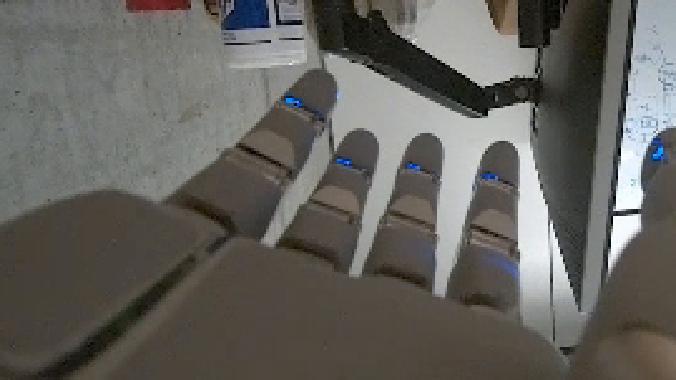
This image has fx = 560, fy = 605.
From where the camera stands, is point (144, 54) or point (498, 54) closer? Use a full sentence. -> Of point (144, 54) and point (498, 54), the camera is closer to point (144, 54).
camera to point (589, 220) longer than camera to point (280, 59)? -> No
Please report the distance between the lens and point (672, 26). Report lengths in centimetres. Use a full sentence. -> The range from the camera to point (672, 26) is 177.0 centimeters.
